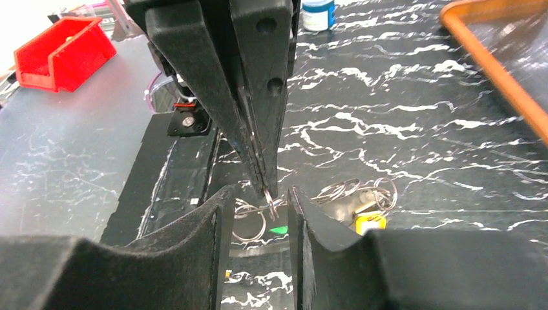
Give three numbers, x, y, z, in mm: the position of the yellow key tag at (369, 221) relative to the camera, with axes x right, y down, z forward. [105, 69, 307]
